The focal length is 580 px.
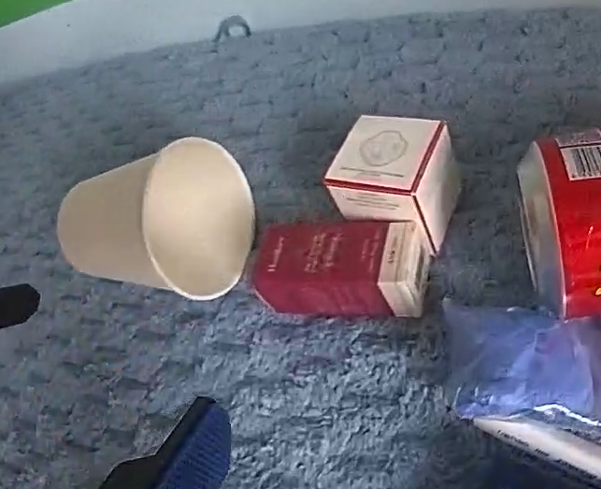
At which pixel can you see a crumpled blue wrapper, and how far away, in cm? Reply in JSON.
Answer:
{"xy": [531, 360], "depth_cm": 17.1}

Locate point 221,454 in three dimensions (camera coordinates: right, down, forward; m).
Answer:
(-0.018, 0.043, 0.114)

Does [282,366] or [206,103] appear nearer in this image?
[282,366]

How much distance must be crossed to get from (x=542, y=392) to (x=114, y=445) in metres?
0.193

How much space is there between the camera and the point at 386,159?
0.221 meters

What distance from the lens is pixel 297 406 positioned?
22.7 centimetres

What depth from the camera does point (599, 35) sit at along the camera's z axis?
0.276 m

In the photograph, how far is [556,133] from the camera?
251 millimetres

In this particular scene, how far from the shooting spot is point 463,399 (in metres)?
0.173

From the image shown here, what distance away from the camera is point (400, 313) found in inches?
8.89

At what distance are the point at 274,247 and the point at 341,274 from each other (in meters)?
0.037

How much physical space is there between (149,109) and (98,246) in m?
0.167

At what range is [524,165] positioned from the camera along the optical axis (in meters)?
0.179

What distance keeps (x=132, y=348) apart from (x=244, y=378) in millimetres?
71

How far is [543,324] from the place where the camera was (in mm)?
179

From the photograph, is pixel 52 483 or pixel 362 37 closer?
pixel 52 483

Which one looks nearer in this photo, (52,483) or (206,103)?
(52,483)

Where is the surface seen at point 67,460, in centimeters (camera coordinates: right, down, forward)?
(-12.1, 10.4, 25.7)
